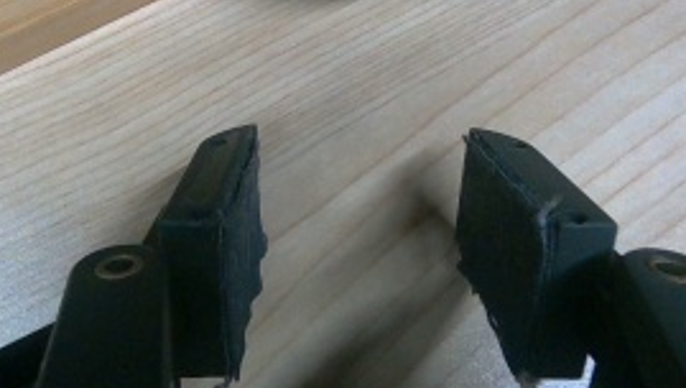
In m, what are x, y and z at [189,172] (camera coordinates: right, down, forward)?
(-0.022, -0.003, 0.080)

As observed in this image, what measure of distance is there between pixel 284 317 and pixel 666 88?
100 millimetres

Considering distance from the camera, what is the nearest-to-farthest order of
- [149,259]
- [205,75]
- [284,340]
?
[149,259] → [284,340] → [205,75]

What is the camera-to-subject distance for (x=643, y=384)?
6.2cm

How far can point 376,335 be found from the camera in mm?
103

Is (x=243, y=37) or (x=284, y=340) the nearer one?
(x=284, y=340)

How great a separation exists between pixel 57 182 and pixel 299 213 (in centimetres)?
5.0

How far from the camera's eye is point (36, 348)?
0.066 m

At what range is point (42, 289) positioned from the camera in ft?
0.334

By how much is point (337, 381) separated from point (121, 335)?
0.051 meters

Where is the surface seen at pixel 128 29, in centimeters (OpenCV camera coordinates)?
(-5.0, -3.9, 12.5)

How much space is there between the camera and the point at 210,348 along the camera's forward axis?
0.073m

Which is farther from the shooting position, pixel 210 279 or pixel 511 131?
pixel 511 131

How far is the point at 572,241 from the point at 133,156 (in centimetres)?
8.5

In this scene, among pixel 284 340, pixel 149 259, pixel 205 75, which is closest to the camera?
pixel 149 259

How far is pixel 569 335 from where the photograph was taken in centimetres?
7.5

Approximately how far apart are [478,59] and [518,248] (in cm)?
6.5

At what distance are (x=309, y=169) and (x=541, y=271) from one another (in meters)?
0.056

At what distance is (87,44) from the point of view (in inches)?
4.83

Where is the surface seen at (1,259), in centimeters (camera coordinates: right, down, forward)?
(-6.6, 1.3, 10.3)

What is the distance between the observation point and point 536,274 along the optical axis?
0.235ft

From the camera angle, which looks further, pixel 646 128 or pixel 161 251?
pixel 646 128

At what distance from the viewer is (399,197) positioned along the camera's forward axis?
4.47 inches
